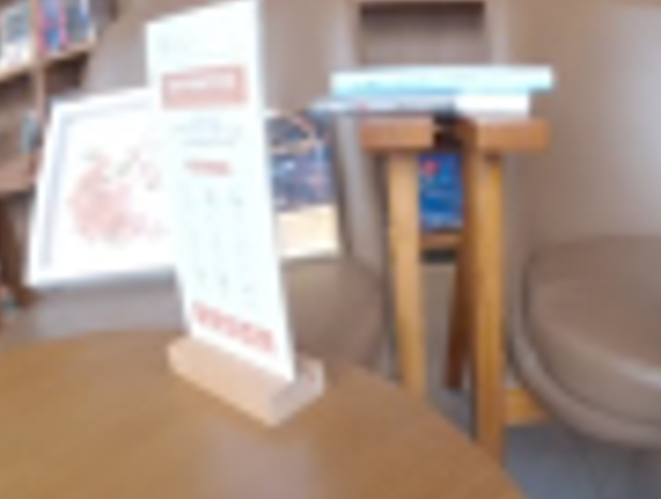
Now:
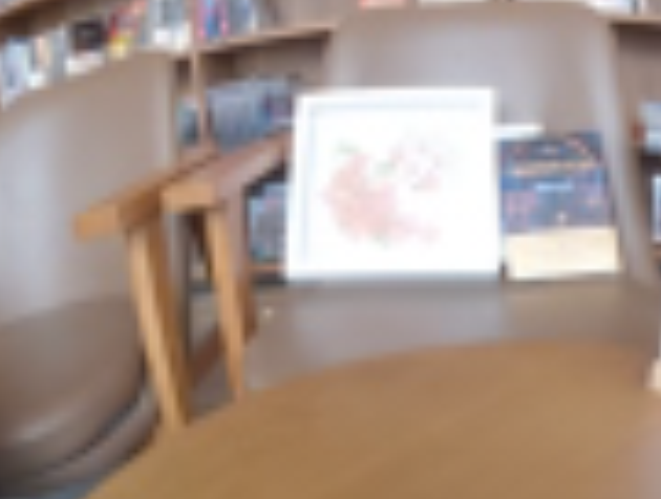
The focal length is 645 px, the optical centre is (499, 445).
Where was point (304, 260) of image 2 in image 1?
[46, 266]
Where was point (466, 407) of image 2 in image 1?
[10, 402]
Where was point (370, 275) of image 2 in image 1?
[101, 275]
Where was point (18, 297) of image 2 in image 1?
out of view
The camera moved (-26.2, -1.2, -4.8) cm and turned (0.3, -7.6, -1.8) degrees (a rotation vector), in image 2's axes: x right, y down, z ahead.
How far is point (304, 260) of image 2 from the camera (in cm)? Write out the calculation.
Same point in image 1: (46, 266)
Lens distortion: too large to triangulate
Depth by eye ≈ 84.7 cm
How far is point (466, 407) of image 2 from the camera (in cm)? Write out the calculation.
Same point in image 1: (10, 402)
Lens distortion: too large to triangulate
Depth by eye ≈ 43.2 cm
